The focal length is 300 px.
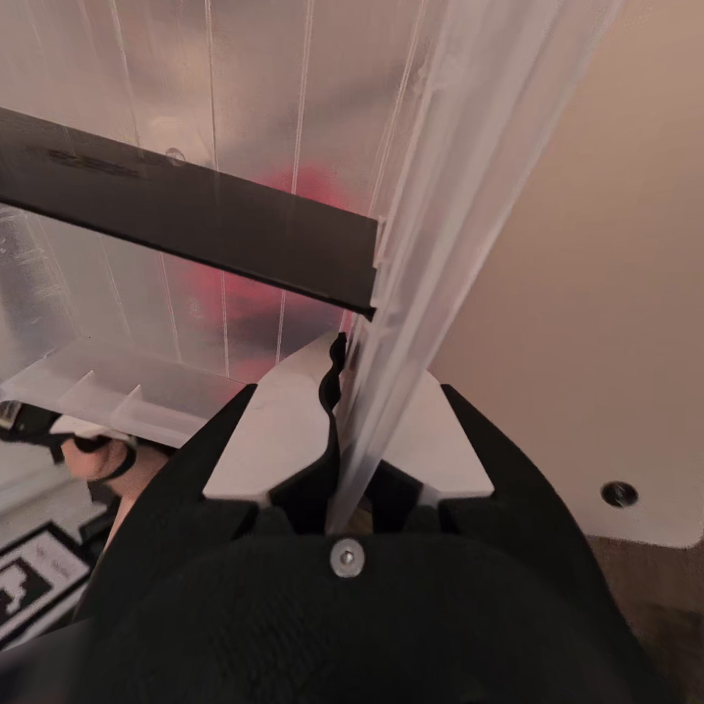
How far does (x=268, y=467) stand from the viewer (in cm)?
6.9

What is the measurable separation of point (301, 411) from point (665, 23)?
0.466 m

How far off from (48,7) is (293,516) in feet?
0.734

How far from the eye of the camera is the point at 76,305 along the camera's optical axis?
0.610 ft

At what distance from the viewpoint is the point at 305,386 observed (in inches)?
3.73

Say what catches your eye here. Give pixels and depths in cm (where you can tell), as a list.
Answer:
- black-and-white marker tag (30, 583): 75.5 cm
- black strip (190, 217): 8.8 cm
- clear plastic lid (400, 304)

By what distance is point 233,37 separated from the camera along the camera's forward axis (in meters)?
0.106

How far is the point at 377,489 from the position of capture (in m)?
0.073

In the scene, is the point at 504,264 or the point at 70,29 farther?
the point at 504,264

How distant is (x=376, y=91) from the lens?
103 millimetres

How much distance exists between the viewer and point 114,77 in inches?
4.89

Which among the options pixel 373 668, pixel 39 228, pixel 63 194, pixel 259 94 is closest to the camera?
pixel 373 668

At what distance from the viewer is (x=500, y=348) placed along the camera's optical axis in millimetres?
375

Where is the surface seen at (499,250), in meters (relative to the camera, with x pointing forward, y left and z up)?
(0.351, -0.176, 0.120)

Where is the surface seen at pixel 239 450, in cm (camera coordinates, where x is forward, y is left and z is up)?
(7.4, 2.8, -2.5)

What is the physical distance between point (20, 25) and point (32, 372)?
16.9 cm

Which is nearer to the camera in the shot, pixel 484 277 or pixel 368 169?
pixel 368 169

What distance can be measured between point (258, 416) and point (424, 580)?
0.056 meters
